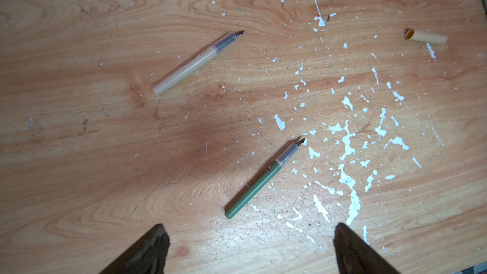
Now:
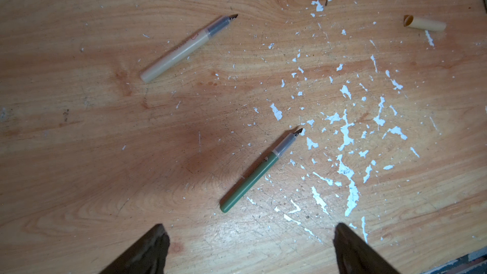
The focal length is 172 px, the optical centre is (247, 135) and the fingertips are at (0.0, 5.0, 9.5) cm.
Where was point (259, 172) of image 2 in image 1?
[262, 180]
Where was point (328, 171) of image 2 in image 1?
[330, 180]
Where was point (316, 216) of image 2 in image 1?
[318, 224]
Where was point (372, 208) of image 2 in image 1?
[373, 217]
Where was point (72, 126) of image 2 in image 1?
[90, 135]
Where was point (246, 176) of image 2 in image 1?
[250, 183]
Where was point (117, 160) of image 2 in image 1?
[130, 167]
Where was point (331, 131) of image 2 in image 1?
[333, 141]
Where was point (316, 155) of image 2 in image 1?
[318, 164]
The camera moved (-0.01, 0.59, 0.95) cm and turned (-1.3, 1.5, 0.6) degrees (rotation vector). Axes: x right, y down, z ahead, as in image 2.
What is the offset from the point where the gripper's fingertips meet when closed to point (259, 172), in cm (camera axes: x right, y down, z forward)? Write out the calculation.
Match in image 1: (262, 180)
Lens distortion: small
Without the rotation = (262, 180) rotated by (1.3, -1.5, -0.6) degrees = (258, 176)
Shift in y = 176 - 172 = 4 px, too small to triangulate
Depth: about 18.7 cm
Right of the camera: about 1.3 cm
Down from the camera: about 3.8 cm
Offset = (right, down, depth) - fingertips = (1.3, 3.8, 18.7) - (0.0, 5.0, 9.5) = (1.3, -1.2, 9.2) cm
Between the fingers? no
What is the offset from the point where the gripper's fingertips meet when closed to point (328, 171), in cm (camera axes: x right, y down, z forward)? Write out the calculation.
Match in image 1: (330, 180)
Lens distortion: small
Without the rotation = (330, 180) rotated by (1.3, -1.5, -0.6) degrees = (325, 175)
Shift in y = 175 - 171 = 4 px, too small to triangulate
Depth: about 21.0 cm
Right of the camera: about 10.0 cm
Down from the camera: about 4.1 cm
Offset = (right, down, depth) - fingertips = (10.0, 4.1, 21.0) - (0.0, 5.0, 9.5) = (10.0, -0.9, 11.5) cm
Between the fingers? no
